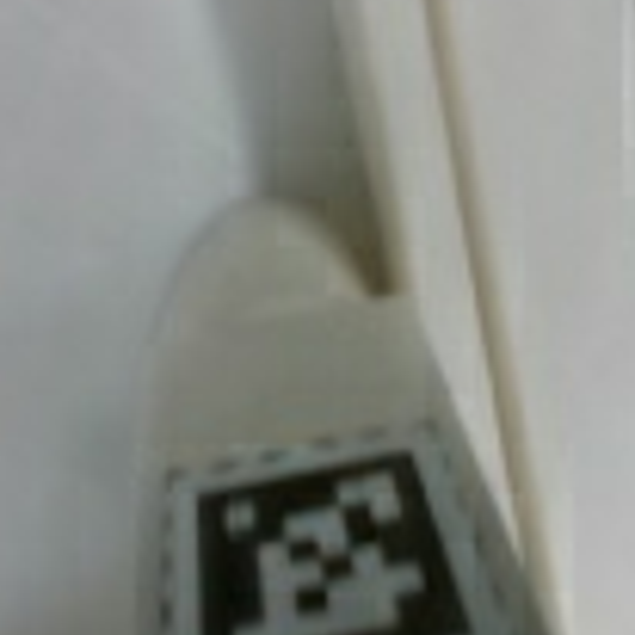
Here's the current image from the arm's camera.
From the viewpoint of this photo, the surface at (27, 40) is 12.6 centimetres away.
From the viewpoint of this photo, the surface at (434, 126) is 11.0 centimetres away.
From the viewpoint of this photo, the surface at (120, 305) is 13.4 centimetres away.
